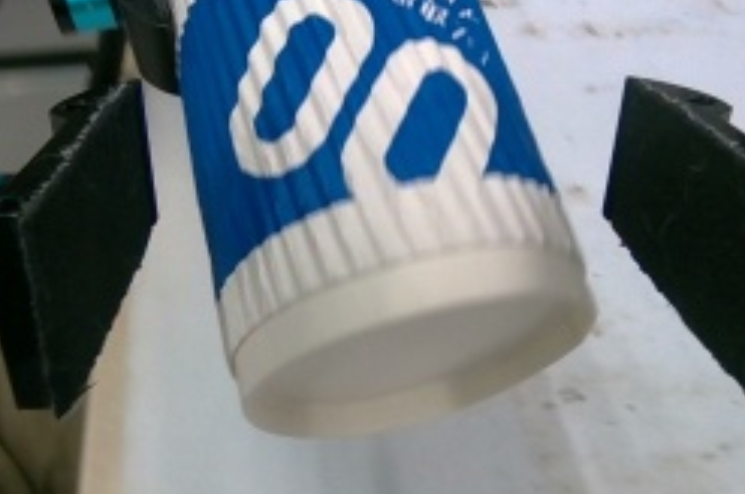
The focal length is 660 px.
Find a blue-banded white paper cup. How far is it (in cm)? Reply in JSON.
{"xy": [402, 278], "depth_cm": 8.4}
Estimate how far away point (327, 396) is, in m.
0.099
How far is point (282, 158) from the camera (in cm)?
9.5
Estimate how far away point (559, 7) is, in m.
0.439
